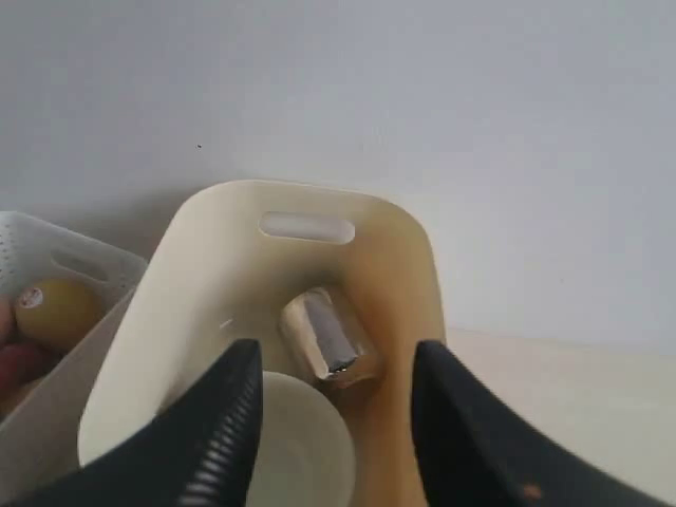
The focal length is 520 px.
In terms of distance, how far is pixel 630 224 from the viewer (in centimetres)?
39.2

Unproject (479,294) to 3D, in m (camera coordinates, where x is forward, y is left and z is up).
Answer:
(0.452, -0.124, -0.053)

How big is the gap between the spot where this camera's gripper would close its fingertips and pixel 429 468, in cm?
2.9

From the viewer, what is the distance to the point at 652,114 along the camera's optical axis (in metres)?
0.335

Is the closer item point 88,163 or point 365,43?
point 365,43

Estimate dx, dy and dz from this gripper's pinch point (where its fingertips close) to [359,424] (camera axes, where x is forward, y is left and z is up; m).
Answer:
(0.269, -0.018, -0.111)

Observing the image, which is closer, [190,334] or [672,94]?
[672,94]

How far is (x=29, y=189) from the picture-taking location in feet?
1.353

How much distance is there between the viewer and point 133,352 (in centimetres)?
29.0

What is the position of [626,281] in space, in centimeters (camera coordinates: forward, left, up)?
(42.9, -23.7, -4.0)

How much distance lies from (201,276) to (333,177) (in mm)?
124

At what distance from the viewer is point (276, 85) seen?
0.340 metres

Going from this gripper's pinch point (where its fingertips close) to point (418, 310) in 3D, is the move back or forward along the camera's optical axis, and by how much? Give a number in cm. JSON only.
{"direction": "forward", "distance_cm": 22.7}

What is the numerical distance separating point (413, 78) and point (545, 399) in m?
0.293

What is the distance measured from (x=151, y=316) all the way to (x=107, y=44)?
0.173m

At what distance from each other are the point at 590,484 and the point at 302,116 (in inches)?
12.35

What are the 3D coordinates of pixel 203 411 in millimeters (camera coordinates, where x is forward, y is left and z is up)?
(84, 21, -29)

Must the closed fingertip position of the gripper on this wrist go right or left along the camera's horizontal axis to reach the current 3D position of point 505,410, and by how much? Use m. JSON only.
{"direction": "right", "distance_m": 0.029}

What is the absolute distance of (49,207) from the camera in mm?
423

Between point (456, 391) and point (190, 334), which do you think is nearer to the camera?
point (456, 391)

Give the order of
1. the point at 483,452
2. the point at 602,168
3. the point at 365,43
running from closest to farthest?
the point at 483,452
the point at 365,43
the point at 602,168

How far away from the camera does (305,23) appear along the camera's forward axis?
31.4 centimetres

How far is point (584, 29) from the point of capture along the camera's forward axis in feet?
1.001

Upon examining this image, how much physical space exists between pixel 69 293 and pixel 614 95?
408 mm

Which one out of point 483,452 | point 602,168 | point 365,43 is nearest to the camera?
point 483,452

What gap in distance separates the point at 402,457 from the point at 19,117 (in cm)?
34.7

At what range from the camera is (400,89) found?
1.104 feet
